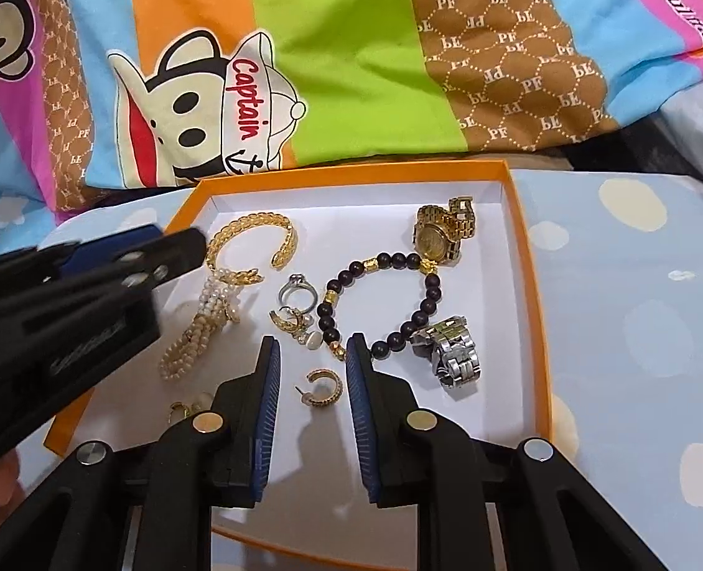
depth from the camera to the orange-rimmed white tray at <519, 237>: 17.6 cm
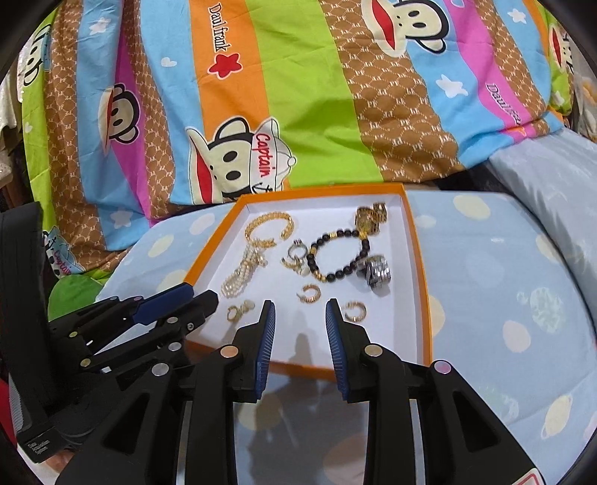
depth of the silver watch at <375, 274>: 16.1 cm
